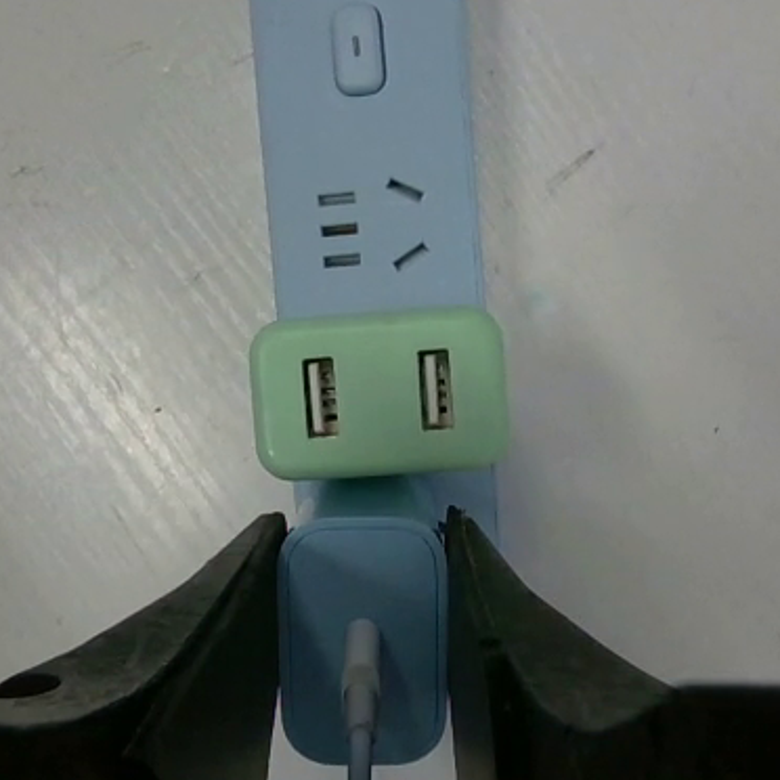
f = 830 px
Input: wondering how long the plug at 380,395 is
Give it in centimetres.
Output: It comes to about 4 centimeters.
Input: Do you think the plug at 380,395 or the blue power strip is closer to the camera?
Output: The plug is closer to the camera.
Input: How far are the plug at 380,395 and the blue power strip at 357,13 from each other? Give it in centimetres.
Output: I'd say 9 centimeters.
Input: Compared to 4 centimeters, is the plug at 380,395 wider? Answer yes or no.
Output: no
